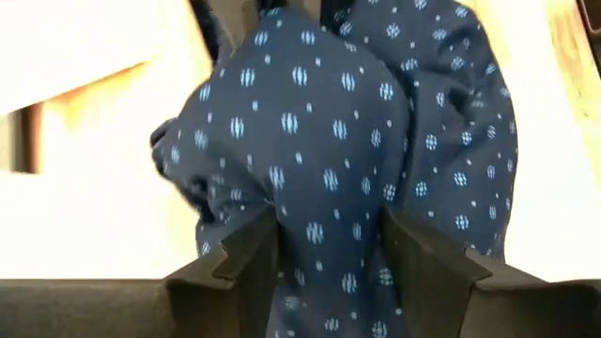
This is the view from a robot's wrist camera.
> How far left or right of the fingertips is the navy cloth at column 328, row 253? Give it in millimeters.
left by 2 millimetres
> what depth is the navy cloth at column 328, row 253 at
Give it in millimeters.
about 99 millimetres
